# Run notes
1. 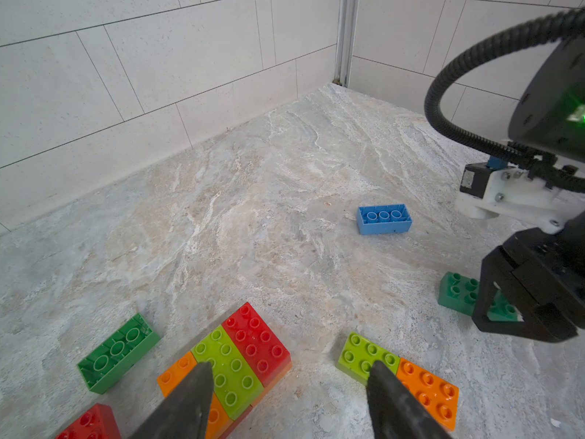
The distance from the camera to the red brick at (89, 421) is 17.8cm.
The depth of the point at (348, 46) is 66.3cm.
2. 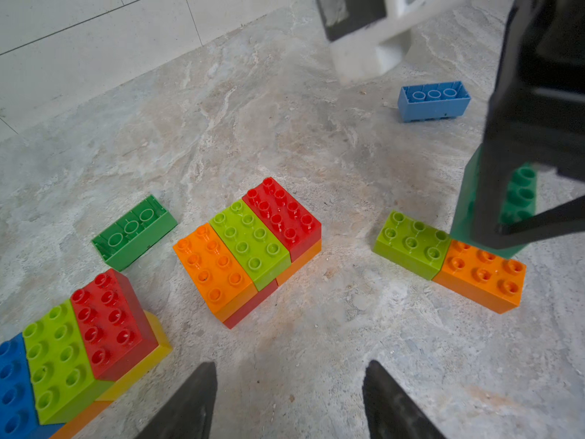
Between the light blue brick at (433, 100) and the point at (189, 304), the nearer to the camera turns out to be the point at (189, 304).
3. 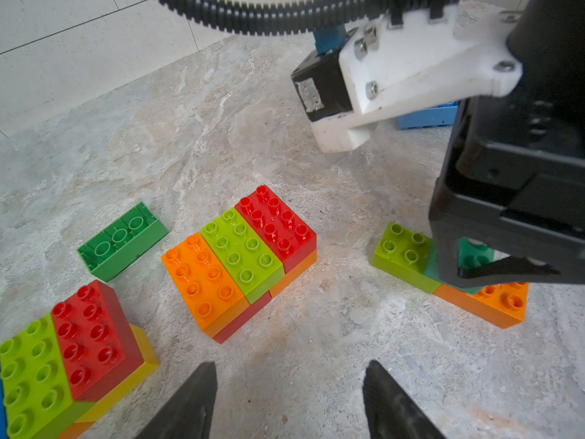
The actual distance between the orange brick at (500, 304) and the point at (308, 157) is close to 19.7cm.
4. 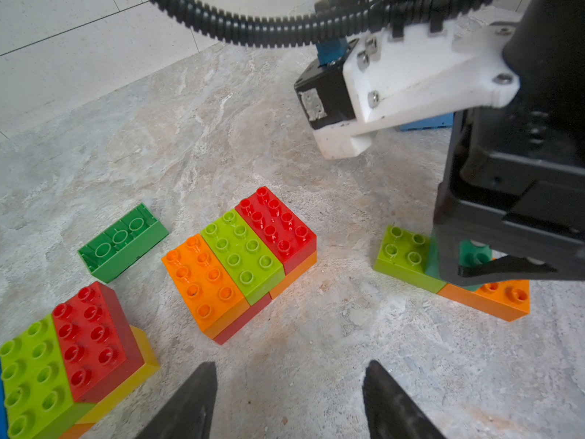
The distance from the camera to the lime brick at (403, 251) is 18.2cm.
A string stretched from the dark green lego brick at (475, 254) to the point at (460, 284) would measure 2.0cm.
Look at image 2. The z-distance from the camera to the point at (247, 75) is 37.4cm.
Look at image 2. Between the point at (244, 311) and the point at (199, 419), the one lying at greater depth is the point at (244, 311).
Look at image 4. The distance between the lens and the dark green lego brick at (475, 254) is 15.0cm.
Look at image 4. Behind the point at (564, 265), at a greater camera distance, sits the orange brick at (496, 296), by 6.1cm.
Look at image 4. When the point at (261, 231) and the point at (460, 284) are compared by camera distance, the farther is the point at (261, 231).
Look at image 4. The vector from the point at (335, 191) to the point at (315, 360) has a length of 14.1cm.
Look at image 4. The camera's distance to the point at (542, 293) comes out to 17.2cm.
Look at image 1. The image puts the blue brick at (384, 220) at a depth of 32.0cm.
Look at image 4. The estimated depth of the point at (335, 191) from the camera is 24.2cm.
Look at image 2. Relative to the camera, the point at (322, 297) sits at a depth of 18.7cm.
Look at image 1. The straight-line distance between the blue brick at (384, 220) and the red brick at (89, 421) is 33.9cm.
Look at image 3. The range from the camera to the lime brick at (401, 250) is 18.1cm.
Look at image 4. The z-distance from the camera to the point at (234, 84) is 37.0cm.
